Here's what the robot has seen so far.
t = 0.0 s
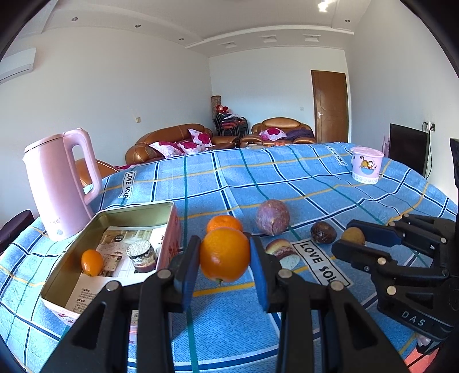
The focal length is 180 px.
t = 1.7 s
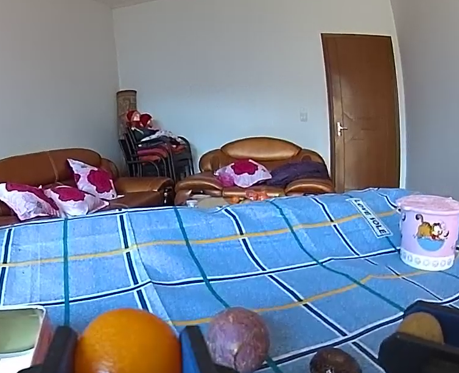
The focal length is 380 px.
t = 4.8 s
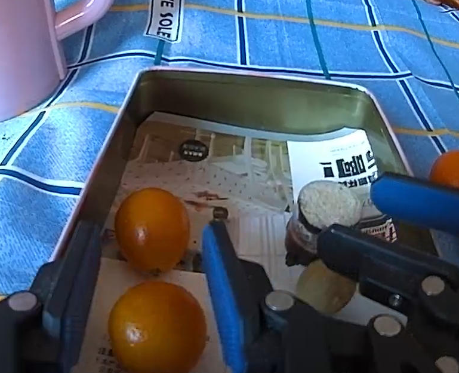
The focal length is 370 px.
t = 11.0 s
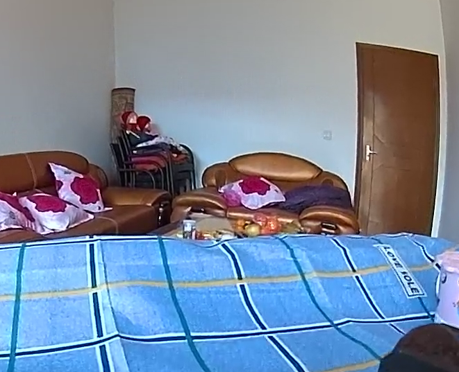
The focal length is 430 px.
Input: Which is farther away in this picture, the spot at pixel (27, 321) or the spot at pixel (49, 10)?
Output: The spot at pixel (49, 10).
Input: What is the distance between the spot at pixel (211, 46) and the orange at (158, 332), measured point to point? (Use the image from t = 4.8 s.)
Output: About 273 mm.
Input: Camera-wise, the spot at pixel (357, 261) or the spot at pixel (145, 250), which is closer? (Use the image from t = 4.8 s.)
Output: The spot at pixel (357, 261).
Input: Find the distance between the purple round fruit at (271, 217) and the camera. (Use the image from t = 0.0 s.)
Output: About 214 mm.
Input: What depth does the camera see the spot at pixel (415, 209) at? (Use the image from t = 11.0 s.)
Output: About 4252 mm.
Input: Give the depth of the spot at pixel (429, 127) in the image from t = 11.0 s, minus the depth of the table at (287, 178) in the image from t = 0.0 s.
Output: 3759 mm.
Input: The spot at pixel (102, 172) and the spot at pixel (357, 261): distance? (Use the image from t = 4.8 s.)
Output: About 111 mm.
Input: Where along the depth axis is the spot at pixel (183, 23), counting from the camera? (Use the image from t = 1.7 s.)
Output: About 4428 mm.
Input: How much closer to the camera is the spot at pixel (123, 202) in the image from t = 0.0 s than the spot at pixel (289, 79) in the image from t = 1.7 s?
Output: 3975 mm.
